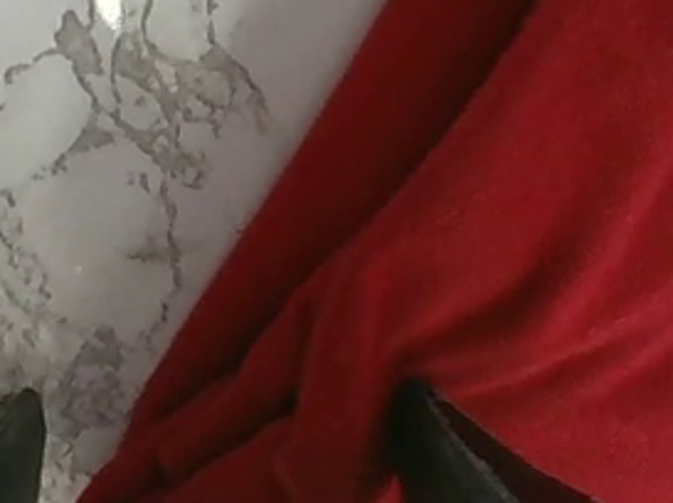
| the spot at pixel (x=637, y=196) camera depth | 15cm |
| depth separation the spot at pixel (x=119, y=129) to the spot at pixel (x=615, y=486) | 4cm |
| the spot at pixel (x=632, y=149) camera range | 14cm |
| range the spot at pixel (x=230, y=114) to the spot at pixel (x=314, y=324) | 3cm |
| range to the spot at pixel (x=304, y=477) | 15cm |
| straight-line distance the spot at pixel (x=637, y=196) to the spot at pixel (x=119, y=129) | 8cm |
| range to the spot at pixel (x=230, y=114) | 14cm |
| camera range to the spot at pixel (x=314, y=324) | 15cm |
